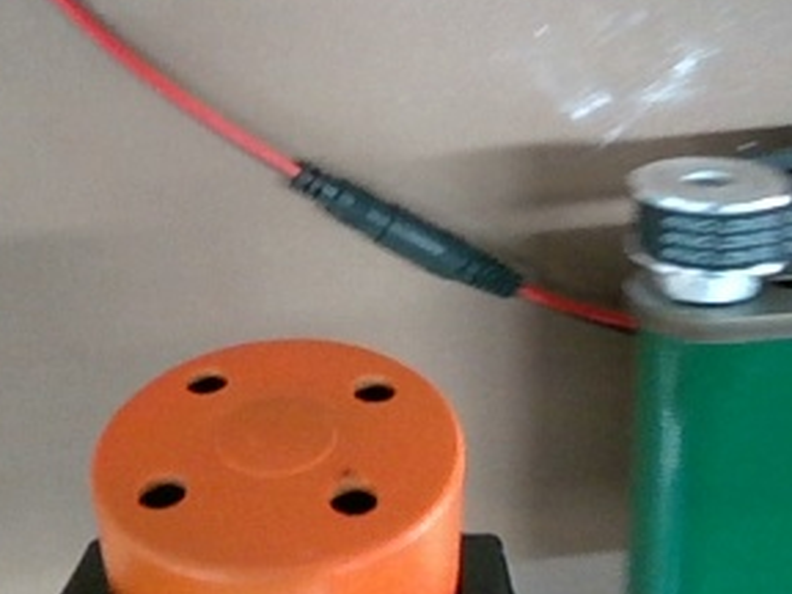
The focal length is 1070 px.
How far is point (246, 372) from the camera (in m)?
0.146
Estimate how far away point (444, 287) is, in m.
0.260
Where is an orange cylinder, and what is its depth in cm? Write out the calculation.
Pixel: (279, 482)
Edge pixels: (111, 589), (455, 589)
Size in pixels = 455 - 111 = 344 px
Physical size ≈ 4.1 cm
Distance = focal length × physical size / size in pixels = 1070 × 4.1 / 344 = 12.8 cm
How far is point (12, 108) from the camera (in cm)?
23.6
